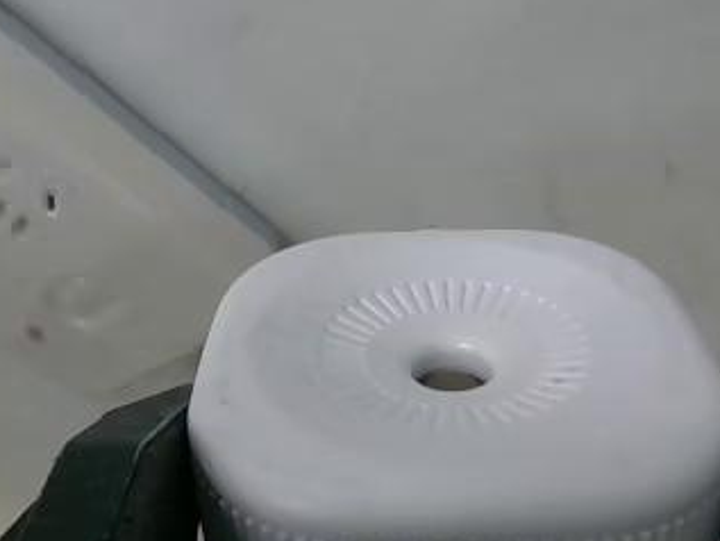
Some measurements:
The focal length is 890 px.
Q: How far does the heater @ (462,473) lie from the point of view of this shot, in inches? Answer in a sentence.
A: The heater @ (462,473) lies at roughly 2.9 inches from the camera.
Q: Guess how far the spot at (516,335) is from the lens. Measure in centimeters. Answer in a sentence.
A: In camera coordinates, the spot at (516,335) has a depth of 9.8 centimeters.
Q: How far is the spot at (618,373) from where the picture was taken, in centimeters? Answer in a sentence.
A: In this image, the depth of the spot at (618,373) is roughly 8.9 centimeters.
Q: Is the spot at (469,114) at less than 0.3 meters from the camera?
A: yes
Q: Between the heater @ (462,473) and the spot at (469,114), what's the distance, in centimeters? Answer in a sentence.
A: In the real scene, the heater @ (462,473) and the spot at (469,114) are separated by 16.4 centimeters, point to point.
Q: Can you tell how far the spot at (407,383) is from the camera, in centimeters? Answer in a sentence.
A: The camera sees the spot at (407,383) at a depth of 9.0 centimeters.
